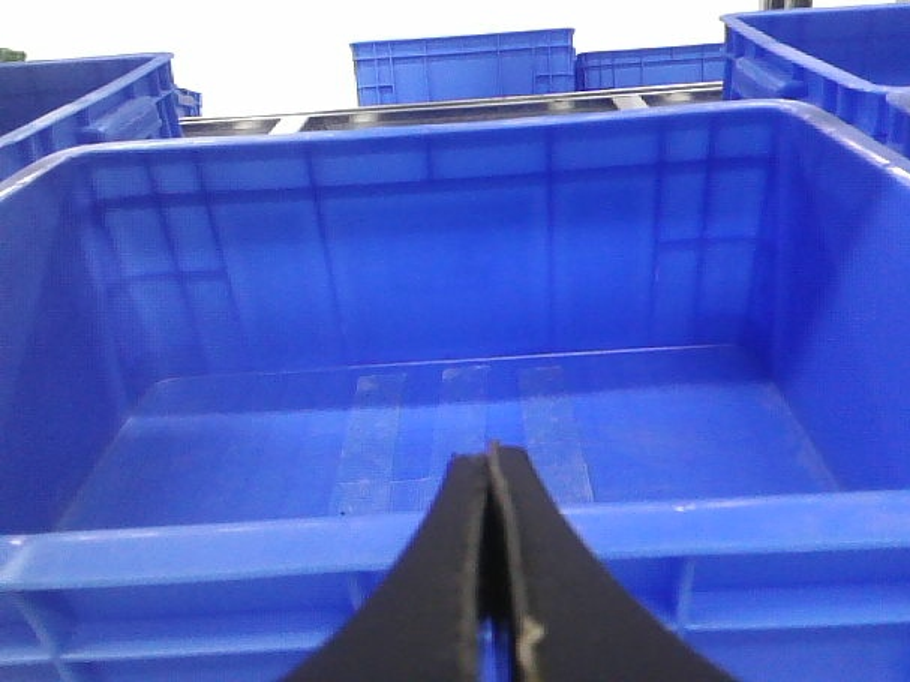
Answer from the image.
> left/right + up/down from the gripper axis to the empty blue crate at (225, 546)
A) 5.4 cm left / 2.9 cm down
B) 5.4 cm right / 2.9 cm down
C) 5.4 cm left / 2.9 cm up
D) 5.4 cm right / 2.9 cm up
A
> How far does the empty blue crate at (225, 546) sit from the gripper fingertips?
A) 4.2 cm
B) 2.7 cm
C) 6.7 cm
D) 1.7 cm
C
